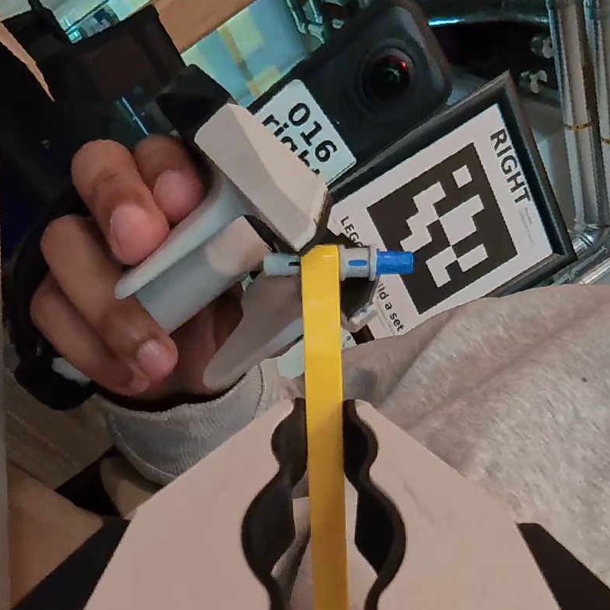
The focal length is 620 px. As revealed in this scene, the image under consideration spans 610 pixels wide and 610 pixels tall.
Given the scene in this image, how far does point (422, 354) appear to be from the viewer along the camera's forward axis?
14.19 inches

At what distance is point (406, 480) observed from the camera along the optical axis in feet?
0.323

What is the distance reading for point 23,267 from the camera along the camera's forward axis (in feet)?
0.756

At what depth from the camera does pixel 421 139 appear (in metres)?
0.810

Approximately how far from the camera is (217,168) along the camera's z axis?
170mm
